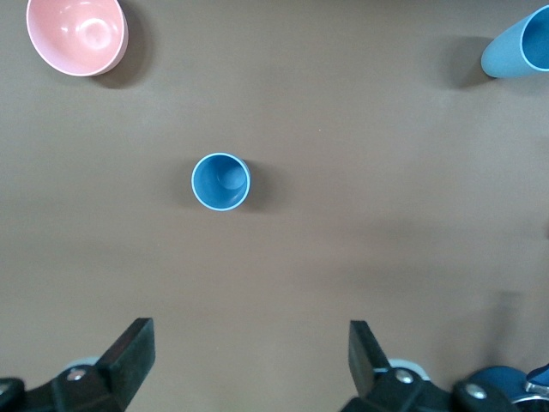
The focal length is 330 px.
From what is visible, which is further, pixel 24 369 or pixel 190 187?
pixel 24 369

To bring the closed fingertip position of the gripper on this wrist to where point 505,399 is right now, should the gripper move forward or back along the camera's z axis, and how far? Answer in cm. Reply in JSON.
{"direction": "back", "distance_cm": 7.0}

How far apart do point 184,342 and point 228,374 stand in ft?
0.34

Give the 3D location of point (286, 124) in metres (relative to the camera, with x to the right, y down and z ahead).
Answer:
(0.015, -0.133, 0.536)

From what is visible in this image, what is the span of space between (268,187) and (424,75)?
30.5cm

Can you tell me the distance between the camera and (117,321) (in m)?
0.61

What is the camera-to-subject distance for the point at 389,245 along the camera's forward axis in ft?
1.89

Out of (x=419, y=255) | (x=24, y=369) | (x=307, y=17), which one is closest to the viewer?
(x=307, y=17)

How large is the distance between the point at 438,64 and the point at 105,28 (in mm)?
517

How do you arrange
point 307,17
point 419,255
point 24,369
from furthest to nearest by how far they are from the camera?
point 24,369 → point 419,255 → point 307,17

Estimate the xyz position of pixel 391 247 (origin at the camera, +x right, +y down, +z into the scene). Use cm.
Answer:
(20.0, 7.0, 57.6)

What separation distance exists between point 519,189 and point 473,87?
0.617ft

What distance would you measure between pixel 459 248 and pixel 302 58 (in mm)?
416

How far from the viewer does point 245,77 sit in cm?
52.2

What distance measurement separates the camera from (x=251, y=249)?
57.8cm

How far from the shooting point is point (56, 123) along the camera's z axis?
538 millimetres

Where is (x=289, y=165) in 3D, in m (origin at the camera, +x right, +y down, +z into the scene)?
(0.021, -0.069, 0.549)

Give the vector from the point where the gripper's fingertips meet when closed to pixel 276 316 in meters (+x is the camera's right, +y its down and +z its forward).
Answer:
(0.011, 0.138, 0.440)

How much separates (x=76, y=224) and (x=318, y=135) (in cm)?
44.2

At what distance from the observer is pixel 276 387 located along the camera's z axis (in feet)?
2.08

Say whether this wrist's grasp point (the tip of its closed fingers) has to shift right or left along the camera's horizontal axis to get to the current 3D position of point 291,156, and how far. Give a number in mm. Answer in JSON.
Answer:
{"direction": "right", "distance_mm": 35}

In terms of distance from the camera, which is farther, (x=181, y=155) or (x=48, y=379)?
(x=48, y=379)

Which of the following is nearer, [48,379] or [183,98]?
[183,98]

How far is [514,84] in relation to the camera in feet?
1.71

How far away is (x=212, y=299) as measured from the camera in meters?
0.60

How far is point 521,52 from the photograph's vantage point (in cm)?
42.4

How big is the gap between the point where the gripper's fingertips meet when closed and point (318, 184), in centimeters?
41.1
